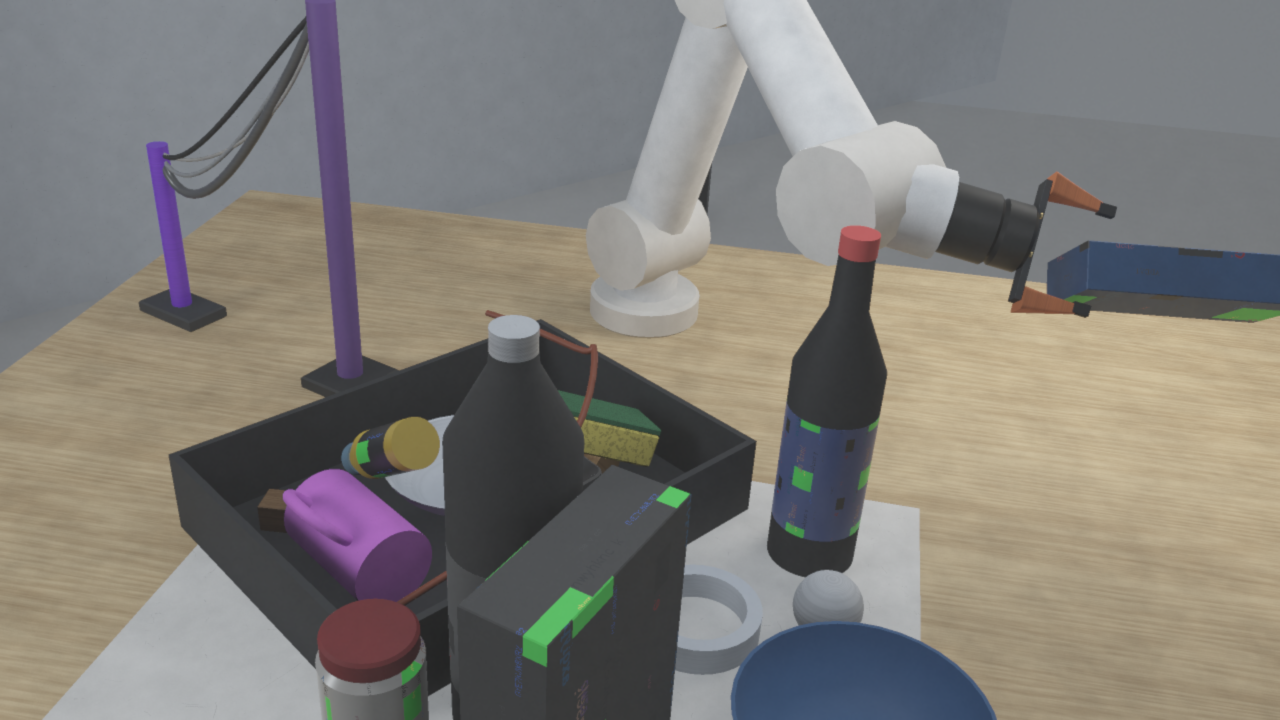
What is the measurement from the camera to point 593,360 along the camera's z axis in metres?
1.004

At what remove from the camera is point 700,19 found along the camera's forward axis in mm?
1105

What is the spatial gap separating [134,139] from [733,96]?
2.251m

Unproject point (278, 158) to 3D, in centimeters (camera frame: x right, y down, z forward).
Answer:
(-102.1, -56.9, 321.0)

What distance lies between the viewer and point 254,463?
100.0cm

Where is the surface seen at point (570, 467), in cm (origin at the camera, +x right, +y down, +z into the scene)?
(-4.2, 6.5, 68.9)

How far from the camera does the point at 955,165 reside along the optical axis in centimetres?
437.8

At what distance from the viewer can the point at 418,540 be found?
0.893 metres

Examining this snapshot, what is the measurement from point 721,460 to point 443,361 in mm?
305

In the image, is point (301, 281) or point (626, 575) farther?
point (301, 281)

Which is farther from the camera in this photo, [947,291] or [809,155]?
[947,291]

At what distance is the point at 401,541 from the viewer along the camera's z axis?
88.0 centimetres

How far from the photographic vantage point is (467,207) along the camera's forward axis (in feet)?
12.203

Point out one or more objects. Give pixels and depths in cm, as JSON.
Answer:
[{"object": "mug", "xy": [356, 536], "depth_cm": 87.4}, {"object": "box", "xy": [1168, 281], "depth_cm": 90.6}]

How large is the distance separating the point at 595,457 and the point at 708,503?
4.81 inches

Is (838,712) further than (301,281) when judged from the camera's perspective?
No

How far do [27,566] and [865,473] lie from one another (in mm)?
688

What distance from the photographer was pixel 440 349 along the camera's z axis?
1.279 meters
